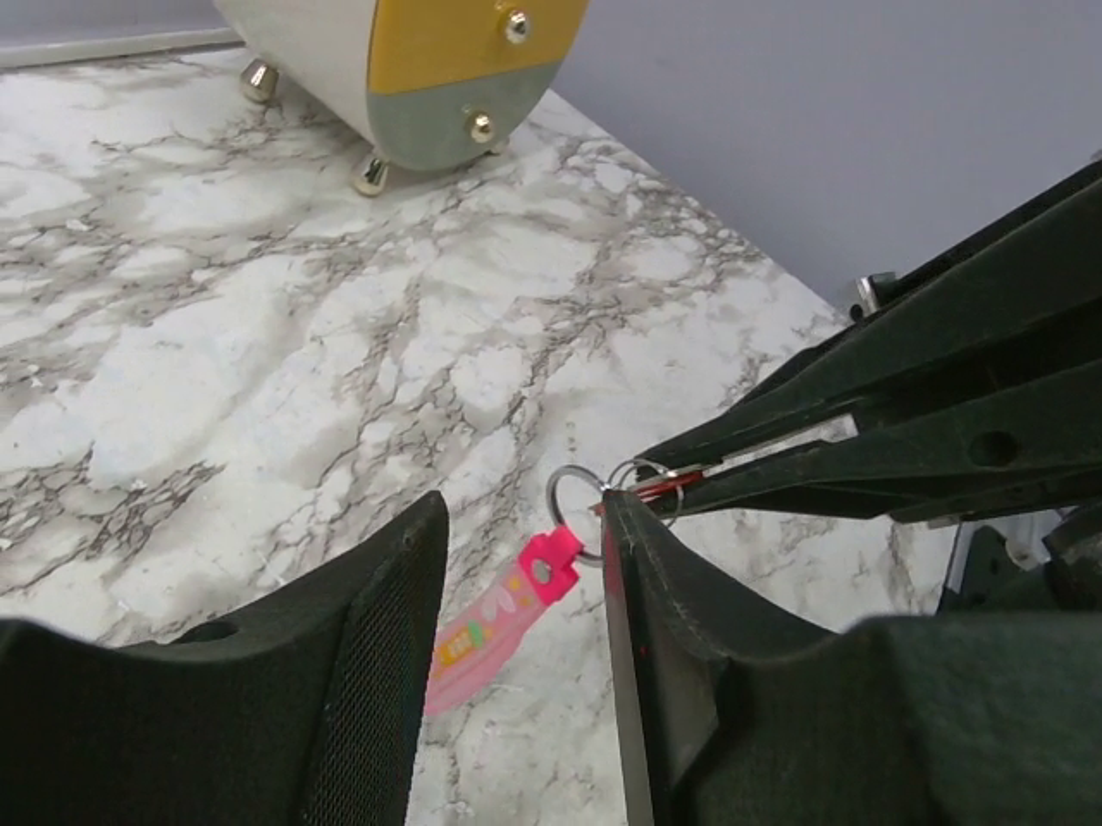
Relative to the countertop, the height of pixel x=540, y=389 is 0 millimeters.
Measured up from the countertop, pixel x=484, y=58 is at 110 millimeters.
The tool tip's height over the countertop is 194 millimeters.
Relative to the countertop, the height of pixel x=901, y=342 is 245 millimeters.
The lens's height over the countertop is 314 millimeters.
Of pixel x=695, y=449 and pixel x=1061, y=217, pixel x=1061, y=217 is higher.
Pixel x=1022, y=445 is 247 millimeters above the countertop.
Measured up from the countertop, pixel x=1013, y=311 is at 264 millimeters.
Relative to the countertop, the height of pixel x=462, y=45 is 121 millimeters.
